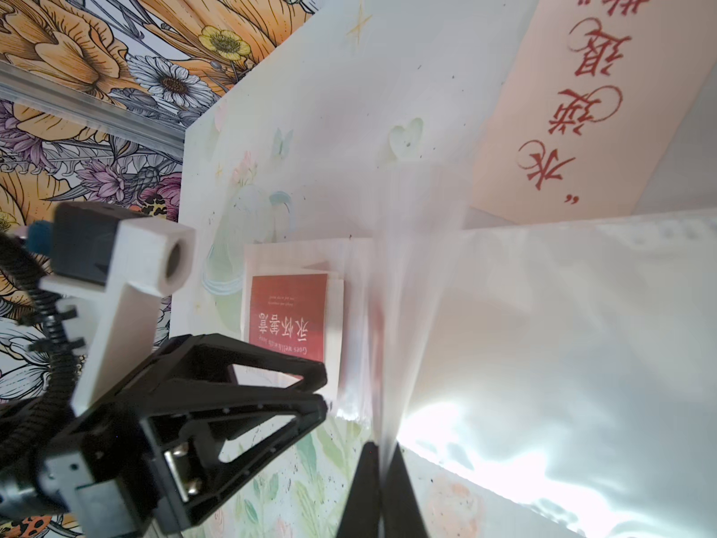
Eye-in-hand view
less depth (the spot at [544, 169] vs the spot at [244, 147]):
The spot at [544, 169]
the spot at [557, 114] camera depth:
0.167m
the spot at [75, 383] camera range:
0.155m
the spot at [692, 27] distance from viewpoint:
0.131m
